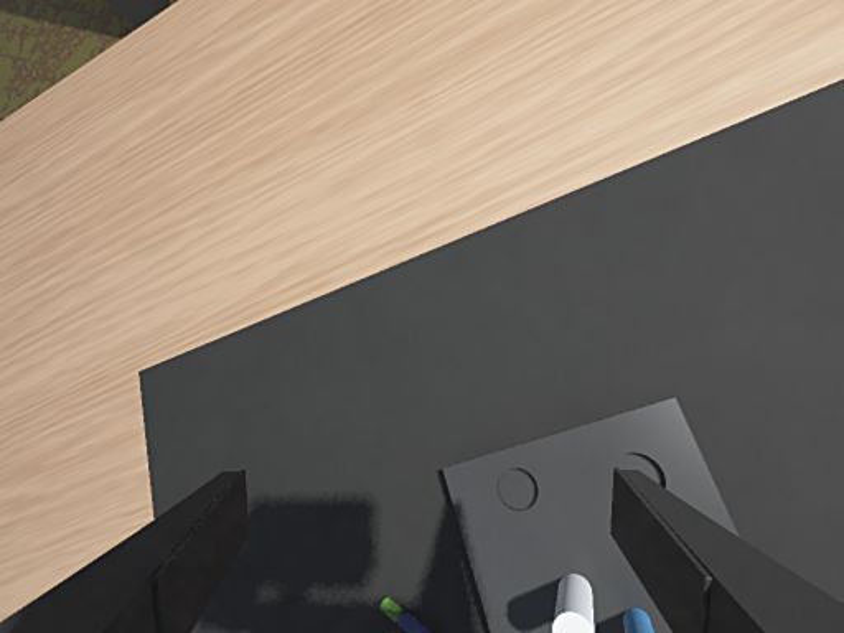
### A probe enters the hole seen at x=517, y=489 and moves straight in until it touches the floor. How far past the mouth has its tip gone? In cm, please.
0.5 cm

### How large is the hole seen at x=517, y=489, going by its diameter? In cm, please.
2.1 cm

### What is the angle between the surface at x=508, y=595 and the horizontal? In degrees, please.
0°

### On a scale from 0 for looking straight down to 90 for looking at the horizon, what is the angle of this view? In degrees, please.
22°

